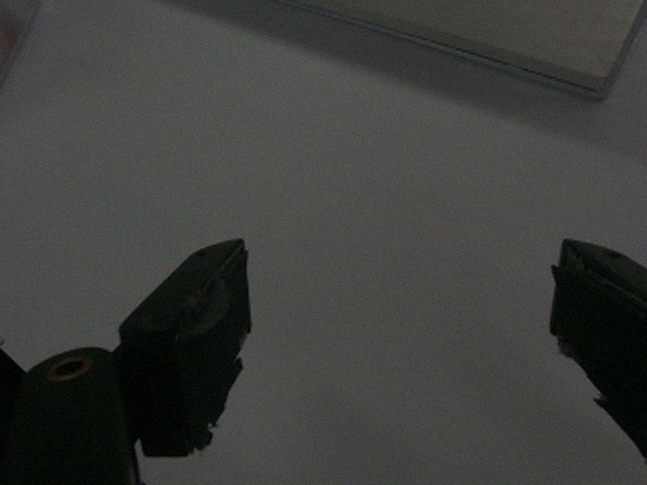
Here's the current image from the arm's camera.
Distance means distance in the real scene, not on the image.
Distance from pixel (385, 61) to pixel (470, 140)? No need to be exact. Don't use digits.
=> Four inches.
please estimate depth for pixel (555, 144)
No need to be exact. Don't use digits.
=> Nine inches.
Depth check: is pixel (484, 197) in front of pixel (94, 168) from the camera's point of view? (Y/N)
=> Y.
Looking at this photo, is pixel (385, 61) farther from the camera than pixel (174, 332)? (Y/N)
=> Y.
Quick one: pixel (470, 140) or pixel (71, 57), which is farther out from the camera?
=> Pixel (71, 57).
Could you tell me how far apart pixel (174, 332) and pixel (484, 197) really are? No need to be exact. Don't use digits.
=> Eight inches.
